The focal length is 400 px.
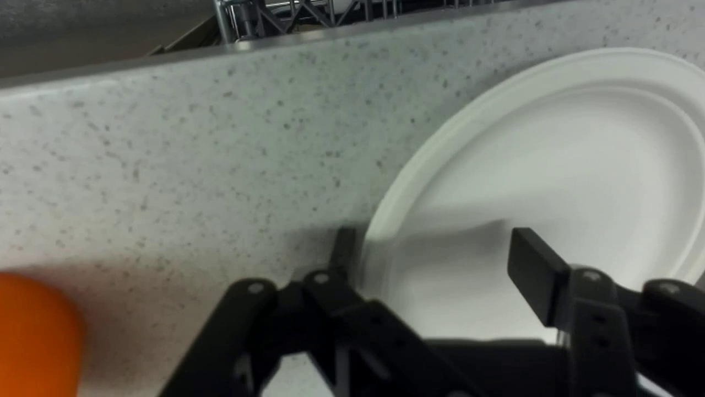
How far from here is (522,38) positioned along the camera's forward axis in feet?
0.465

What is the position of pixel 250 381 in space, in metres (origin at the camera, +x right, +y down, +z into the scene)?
(-0.024, 0.042, 0.093)

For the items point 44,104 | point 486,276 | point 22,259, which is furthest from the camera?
point 486,276

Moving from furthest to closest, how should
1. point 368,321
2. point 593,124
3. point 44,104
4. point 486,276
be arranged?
1. point 486,276
2. point 593,124
3. point 44,104
4. point 368,321

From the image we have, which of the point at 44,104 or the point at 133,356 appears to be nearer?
the point at 44,104

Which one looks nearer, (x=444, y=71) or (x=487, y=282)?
(x=444, y=71)

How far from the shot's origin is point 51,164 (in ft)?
0.421

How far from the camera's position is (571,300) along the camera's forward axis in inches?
4.14

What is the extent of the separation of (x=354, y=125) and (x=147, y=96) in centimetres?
6.7

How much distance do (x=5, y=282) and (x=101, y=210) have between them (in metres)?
0.039

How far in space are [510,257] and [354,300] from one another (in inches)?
3.39

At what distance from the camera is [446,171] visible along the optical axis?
156mm

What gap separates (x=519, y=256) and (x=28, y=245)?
0.179 metres

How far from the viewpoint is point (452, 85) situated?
144mm

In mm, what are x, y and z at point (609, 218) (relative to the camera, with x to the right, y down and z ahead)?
(122, 9, 192)

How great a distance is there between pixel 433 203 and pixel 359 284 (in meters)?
0.046

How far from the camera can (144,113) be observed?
0.417ft

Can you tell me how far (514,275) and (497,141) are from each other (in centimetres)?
5.5

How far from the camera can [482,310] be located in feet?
0.655

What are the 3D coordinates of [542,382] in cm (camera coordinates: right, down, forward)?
(3.9, 3.8, 8.4)

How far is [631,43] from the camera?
152 mm

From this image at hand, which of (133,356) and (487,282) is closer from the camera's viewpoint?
(133,356)

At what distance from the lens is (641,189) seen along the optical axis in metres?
0.187
